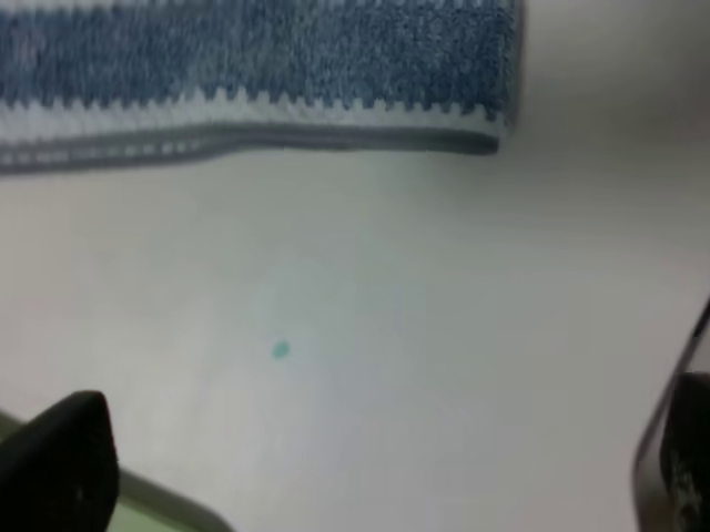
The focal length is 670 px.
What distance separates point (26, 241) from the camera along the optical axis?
316mm

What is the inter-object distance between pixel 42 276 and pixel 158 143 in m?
0.082

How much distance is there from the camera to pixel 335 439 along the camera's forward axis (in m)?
0.308

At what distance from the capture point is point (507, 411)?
298 millimetres

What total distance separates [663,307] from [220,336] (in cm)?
19.5

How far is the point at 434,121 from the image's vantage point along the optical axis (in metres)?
0.297

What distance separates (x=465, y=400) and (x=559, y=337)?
0.162 feet

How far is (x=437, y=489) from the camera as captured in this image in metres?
0.307

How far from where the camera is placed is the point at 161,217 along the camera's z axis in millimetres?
306

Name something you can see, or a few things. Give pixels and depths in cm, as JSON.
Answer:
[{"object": "hem", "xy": [332, 139], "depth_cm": 30.1}]

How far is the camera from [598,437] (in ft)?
0.964

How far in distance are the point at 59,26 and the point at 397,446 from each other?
0.246 m

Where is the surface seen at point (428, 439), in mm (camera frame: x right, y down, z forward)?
(33, 79, 304)

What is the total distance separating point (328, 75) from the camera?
0.982ft

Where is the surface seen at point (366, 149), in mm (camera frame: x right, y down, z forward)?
(5, -52, 300)
